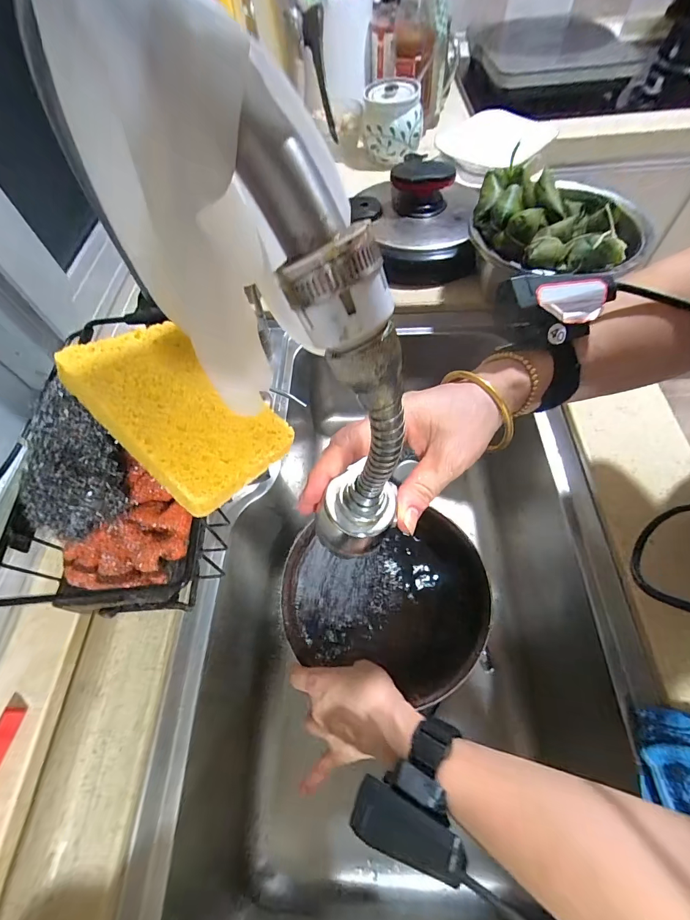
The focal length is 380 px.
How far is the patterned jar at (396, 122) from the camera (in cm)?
76.5
